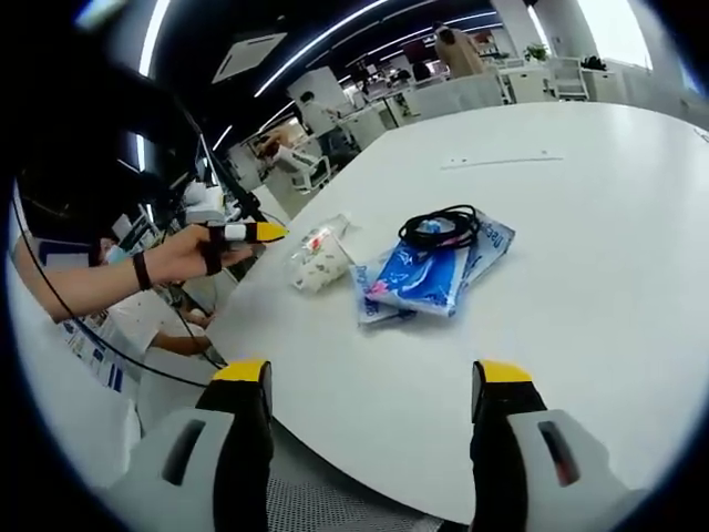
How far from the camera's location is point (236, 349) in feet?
1.207

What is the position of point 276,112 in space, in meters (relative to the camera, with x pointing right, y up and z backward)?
(-1.979, 3.233, -4.138)

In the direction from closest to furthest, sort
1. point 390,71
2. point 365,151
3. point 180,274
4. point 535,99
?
point 180,274, point 365,151, point 535,99, point 390,71

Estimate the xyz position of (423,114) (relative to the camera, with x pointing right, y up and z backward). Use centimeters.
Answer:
(29.8, 75.2, -102.5)

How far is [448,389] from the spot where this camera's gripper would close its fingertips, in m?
0.103

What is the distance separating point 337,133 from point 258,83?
226.6 centimetres

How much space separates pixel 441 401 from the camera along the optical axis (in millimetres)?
174

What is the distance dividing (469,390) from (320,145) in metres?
4.234

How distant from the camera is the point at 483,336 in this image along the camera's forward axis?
20.0 centimetres

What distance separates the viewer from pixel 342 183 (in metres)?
0.741

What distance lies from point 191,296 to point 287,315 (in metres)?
1.664

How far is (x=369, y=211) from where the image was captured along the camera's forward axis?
0.501m

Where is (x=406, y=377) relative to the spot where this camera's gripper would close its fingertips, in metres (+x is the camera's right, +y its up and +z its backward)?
(0.028, -0.061, -0.081)

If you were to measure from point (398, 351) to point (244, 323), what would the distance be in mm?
342

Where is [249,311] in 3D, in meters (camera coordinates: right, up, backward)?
(-0.244, -0.110, -0.439)

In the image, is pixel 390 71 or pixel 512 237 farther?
pixel 390 71

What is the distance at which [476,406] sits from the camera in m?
0.074

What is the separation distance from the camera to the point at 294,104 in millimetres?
4128

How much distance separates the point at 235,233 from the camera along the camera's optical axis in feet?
1.045

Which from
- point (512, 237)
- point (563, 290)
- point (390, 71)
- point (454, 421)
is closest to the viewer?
point (454, 421)

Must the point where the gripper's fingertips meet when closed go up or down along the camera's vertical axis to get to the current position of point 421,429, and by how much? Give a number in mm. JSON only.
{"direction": "down", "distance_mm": 94}

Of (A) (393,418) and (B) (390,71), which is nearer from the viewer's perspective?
(A) (393,418)

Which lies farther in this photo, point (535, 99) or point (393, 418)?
point (535, 99)

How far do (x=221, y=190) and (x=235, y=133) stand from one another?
5.294 meters

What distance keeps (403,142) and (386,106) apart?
337.3 centimetres

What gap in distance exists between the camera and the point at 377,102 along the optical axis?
10.961 ft

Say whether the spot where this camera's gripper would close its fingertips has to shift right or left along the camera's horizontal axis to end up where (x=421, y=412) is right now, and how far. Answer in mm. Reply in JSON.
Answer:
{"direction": "right", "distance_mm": 38}
